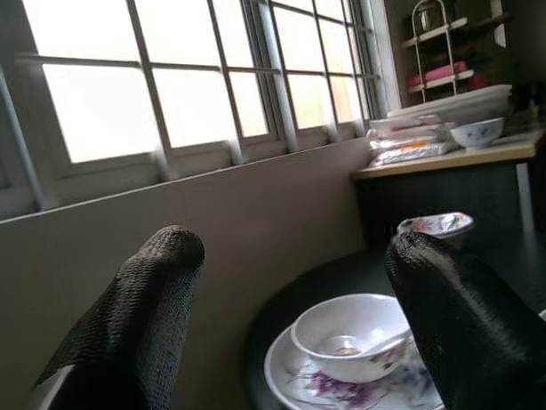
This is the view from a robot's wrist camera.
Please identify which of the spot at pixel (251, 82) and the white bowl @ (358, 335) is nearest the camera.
white bowl @ (358, 335)
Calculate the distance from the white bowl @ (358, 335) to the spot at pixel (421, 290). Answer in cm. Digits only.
37.4
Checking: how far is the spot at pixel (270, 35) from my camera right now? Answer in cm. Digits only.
87.1
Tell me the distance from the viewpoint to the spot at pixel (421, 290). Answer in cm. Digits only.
8.2
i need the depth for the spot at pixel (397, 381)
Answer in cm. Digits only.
35.8
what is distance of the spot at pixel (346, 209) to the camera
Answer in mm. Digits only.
924
